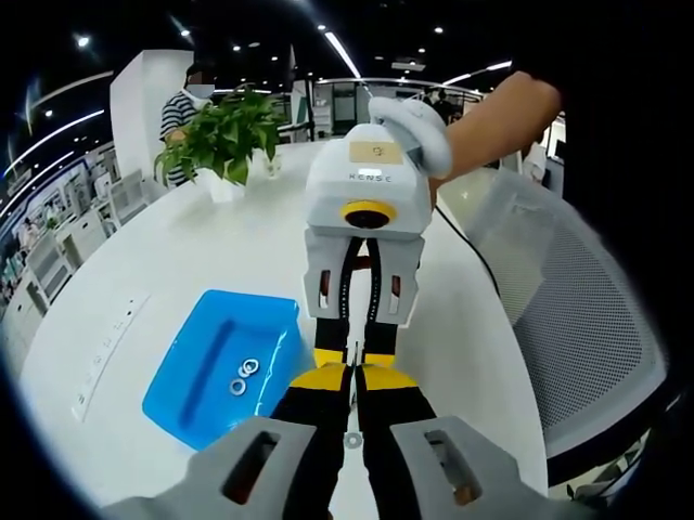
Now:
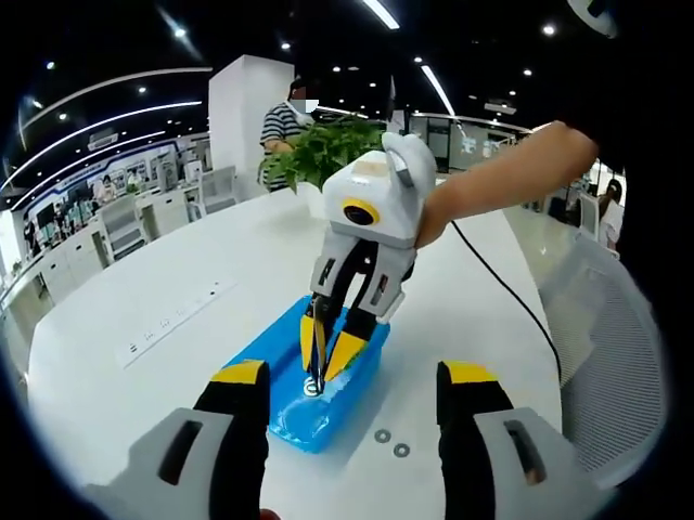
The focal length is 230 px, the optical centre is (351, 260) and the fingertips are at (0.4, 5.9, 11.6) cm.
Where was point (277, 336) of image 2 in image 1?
[189, 341]
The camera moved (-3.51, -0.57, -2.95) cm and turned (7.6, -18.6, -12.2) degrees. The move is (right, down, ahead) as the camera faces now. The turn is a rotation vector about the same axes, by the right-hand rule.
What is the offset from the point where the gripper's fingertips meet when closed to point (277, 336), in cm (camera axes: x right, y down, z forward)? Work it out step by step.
Same point in image 1: (189, 341)
Lens distortion: too large to triangulate
Depth ≈ 25.3 cm
Right of the camera ≈ -8.9 cm
Down from the camera ≈ 9.0 cm
Offset = (right, down, depth) - fingertips = (-8.9, 9.0, 25.3) - (0.4, 5.9, 11.6) = (-9.3, 3.1, 13.7) cm
Between the fingers? no
